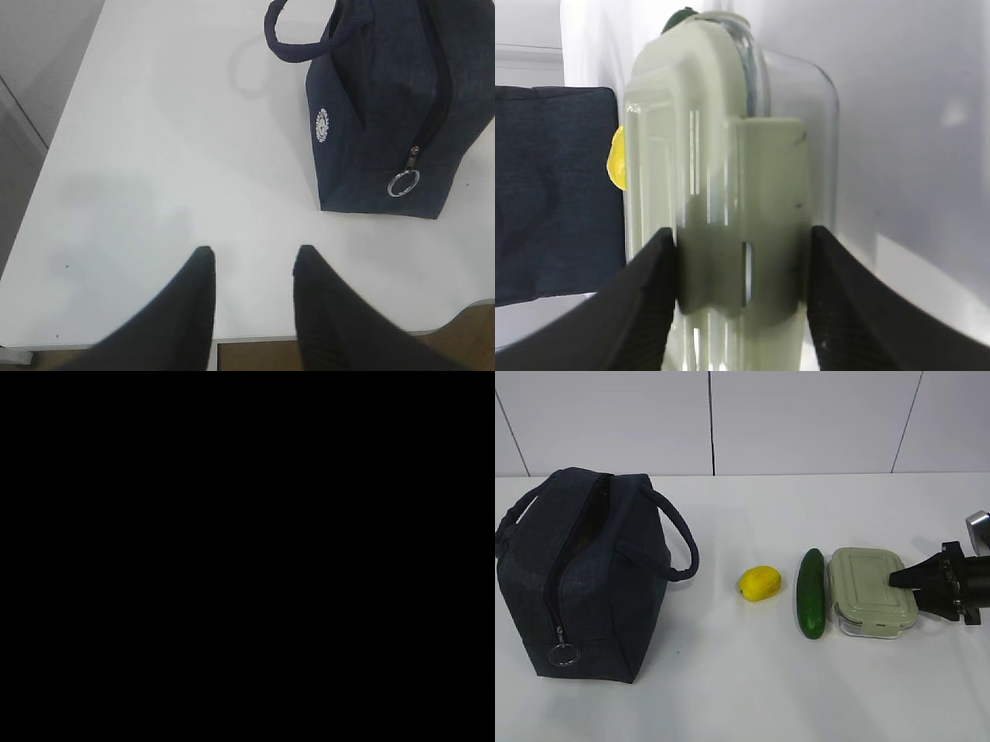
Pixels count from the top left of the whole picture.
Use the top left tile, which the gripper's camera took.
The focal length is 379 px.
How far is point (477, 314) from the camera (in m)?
0.336
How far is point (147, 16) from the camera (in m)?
0.585
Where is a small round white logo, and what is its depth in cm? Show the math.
Position in the image: (322, 124)
Opposite edges: (320, 142), (323, 109)
Size in pixels = √((323 − 320)² + (142 − 109)²) = 33 px
Actual size ≈ 3.5 cm
Depth = focal length × actual size ÷ size in pixels = 379 × 3.5 ÷ 33 = 40.2 cm
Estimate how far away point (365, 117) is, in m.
0.307
